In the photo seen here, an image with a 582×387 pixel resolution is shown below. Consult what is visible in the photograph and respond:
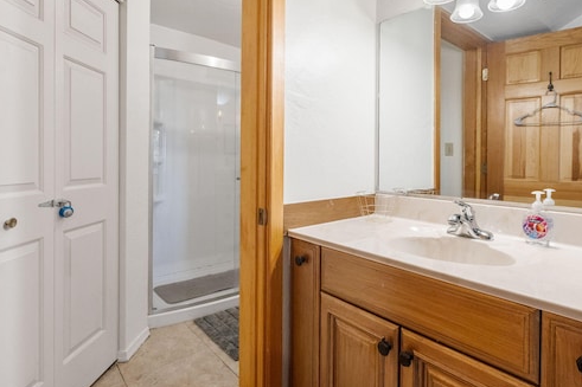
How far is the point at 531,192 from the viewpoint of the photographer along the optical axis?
1.09 metres

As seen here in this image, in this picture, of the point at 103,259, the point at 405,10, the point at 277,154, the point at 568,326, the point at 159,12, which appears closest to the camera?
the point at 568,326

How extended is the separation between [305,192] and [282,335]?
21.0 inches

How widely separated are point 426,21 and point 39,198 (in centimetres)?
180

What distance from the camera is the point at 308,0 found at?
3.92 feet

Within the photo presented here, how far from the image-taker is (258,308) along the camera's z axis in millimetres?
1144

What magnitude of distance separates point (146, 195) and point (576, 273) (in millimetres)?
2020

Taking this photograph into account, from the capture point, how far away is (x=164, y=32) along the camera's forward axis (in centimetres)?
277

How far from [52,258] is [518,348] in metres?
1.65

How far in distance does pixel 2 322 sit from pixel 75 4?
1322 mm

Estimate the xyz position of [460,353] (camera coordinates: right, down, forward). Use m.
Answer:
(0.40, 0.37, 0.73)

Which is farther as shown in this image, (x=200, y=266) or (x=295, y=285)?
(x=200, y=266)

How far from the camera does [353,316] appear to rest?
0.96 meters

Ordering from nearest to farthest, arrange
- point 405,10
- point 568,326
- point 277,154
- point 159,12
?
point 568,326 → point 277,154 → point 405,10 → point 159,12

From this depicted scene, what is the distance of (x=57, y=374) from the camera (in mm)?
1467

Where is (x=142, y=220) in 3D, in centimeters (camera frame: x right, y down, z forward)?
(-88, 16, 196)

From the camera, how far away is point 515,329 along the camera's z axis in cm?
64

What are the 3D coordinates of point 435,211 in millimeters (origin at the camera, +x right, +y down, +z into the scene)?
(614, 72, 1304)

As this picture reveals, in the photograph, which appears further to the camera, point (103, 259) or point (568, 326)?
point (103, 259)

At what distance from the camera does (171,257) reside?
2751 mm

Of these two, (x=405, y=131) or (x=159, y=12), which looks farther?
(x=159, y=12)

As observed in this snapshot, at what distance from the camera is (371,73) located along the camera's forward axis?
1.48 meters

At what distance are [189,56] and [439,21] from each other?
177 cm
